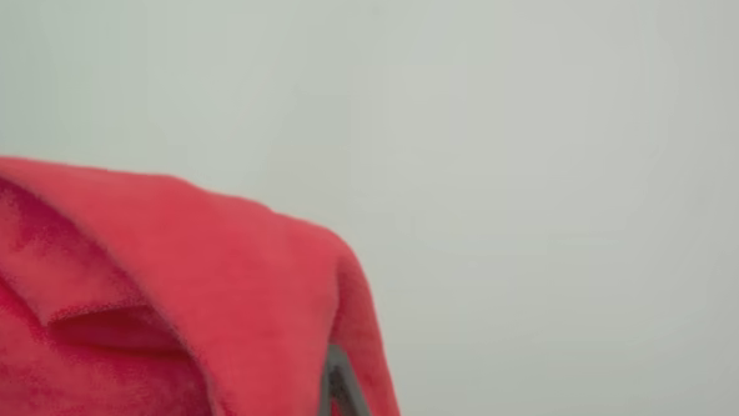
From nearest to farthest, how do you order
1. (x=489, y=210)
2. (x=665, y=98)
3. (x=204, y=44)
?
(x=665, y=98) < (x=489, y=210) < (x=204, y=44)

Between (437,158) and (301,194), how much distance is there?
15.1cm

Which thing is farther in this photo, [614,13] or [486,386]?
[486,386]

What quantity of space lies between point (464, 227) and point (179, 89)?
34.4cm

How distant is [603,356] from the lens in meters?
0.542

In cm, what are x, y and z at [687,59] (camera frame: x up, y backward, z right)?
(10.2, -47.3, 22.2)

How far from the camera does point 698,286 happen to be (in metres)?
0.499

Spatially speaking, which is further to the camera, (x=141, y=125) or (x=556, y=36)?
(x=141, y=125)

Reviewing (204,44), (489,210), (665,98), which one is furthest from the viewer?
(204,44)

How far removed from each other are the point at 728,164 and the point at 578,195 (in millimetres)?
104

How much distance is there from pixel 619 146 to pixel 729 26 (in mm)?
102

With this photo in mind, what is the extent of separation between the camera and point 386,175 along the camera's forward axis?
0.593 meters

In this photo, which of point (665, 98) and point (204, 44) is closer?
point (665, 98)

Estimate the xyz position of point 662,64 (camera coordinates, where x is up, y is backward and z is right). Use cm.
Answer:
(10.0, -48.1, 20.8)

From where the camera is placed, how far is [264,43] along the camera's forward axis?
616 mm

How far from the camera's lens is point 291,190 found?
2.111ft

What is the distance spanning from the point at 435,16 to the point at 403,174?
0.133 meters

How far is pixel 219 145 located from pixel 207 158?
0.022 m

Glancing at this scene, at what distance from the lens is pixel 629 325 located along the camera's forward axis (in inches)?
20.74

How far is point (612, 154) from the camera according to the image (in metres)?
0.507

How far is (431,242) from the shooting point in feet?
1.929

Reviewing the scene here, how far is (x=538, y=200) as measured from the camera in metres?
0.537

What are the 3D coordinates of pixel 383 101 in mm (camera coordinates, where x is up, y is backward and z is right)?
(93, -578, 10)
